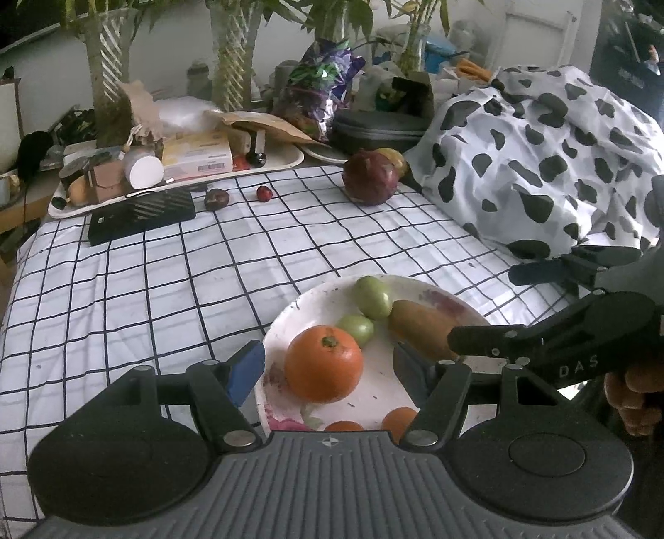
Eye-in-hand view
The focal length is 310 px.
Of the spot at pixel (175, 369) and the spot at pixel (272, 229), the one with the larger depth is the spot at pixel (272, 229).
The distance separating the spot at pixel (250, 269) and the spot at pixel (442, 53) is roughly 46 in.
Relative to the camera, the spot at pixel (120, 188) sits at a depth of 13 in.
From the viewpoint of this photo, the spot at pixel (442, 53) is 36 in away.
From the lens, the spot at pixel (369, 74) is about 25 in away.
